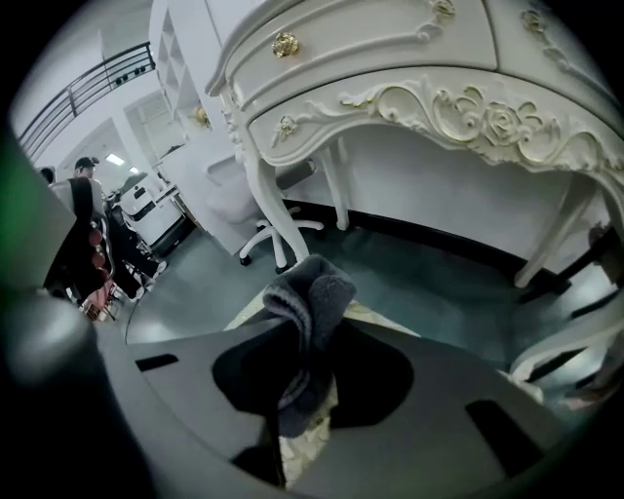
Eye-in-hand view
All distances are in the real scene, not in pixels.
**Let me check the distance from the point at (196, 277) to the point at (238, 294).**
approx. 58.3 cm

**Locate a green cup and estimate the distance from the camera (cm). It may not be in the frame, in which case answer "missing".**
missing

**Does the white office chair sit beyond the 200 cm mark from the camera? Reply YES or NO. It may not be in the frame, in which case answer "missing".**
NO

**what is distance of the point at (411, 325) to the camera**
approx. 44.7 cm

